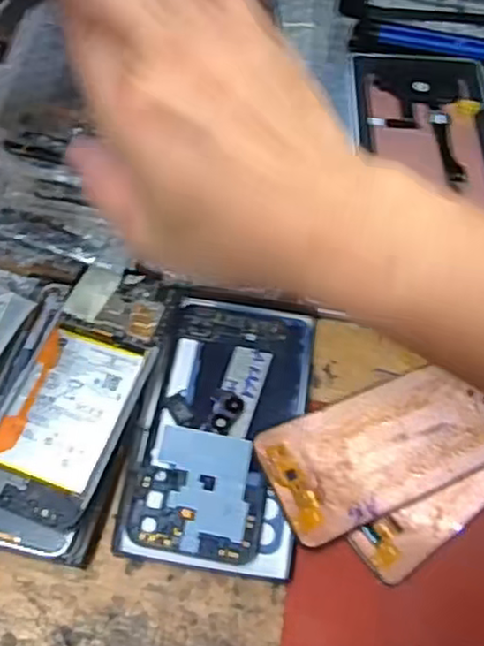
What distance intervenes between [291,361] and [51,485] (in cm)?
16.6

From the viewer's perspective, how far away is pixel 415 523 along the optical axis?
0.41 metres

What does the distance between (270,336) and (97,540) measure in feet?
0.55

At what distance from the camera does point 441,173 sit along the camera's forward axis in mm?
452

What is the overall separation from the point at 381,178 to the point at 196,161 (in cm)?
6.6

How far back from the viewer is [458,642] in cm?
38.3

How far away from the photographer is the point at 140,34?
0.813ft

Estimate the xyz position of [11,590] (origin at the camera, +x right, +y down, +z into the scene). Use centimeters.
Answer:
(-12.8, 14.7, 39.2)

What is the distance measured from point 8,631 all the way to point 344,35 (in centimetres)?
41.8

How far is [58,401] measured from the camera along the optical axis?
16.38 inches

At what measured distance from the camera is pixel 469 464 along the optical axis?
42.5 centimetres

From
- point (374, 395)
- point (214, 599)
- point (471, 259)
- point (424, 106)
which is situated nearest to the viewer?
point (471, 259)

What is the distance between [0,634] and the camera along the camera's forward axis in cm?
38.1

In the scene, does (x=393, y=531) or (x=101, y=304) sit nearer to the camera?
(x=393, y=531)

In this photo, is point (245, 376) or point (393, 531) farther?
point (245, 376)

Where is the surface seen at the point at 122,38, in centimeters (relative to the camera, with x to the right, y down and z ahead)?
(-4.3, -10.3, 24.9)

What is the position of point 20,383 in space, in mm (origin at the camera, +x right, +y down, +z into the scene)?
(-135, 37, 426)

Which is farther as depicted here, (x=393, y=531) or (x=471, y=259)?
(x=393, y=531)

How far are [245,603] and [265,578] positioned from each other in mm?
17

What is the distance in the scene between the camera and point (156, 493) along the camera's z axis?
415 millimetres

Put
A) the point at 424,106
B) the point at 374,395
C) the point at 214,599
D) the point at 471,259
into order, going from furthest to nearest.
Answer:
the point at 424,106 > the point at 374,395 > the point at 214,599 > the point at 471,259

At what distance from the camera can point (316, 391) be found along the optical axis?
459 mm

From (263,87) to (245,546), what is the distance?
26.1cm
